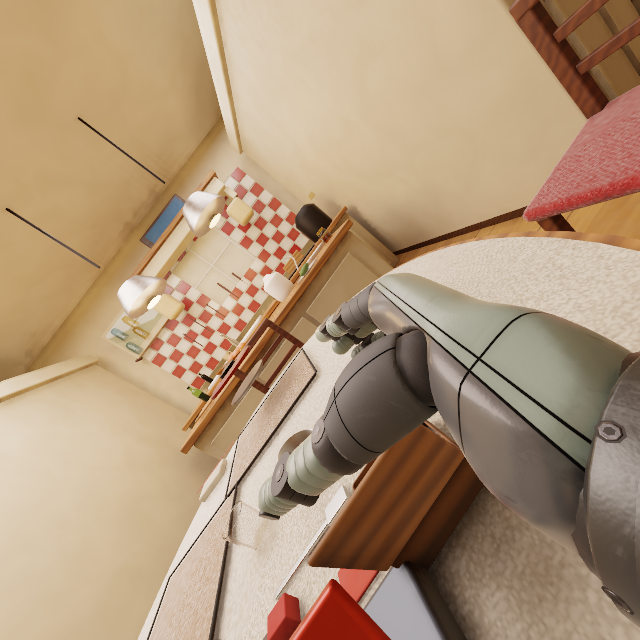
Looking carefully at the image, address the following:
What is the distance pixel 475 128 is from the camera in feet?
4.44

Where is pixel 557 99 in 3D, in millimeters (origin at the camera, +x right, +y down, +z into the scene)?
(1012, -940, 1058)

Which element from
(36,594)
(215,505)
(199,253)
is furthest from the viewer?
(199,253)

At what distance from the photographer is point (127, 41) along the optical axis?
1957mm

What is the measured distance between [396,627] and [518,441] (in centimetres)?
28.0

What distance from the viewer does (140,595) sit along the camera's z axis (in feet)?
5.51

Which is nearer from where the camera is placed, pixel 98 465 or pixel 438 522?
pixel 438 522

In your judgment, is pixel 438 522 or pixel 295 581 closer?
pixel 438 522

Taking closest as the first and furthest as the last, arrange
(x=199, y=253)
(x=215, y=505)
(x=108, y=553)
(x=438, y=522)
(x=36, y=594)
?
(x=438, y=522)
(x=215, y=505)
(x=36, y=594)
(x=108, y=553)
(x=199, y=253)

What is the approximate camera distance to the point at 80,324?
137.10 inches

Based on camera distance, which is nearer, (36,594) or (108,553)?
(36,594)

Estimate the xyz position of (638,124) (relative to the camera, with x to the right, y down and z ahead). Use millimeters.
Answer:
(826, -507, 644)

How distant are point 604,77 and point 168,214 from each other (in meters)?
3.83

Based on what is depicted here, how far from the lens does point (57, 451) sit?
84.24 inches

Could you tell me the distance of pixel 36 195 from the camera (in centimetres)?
209.5

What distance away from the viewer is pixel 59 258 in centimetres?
270.8

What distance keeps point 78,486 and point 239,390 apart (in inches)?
83.57

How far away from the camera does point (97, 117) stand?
2.12 meters

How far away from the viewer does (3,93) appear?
1.55 metres

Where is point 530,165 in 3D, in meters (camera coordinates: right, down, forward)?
(1.139, -0.836, 1.343)

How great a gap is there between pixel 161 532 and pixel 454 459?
2903mm

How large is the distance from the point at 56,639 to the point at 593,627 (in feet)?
8.15

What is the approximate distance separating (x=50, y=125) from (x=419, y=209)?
2.97m
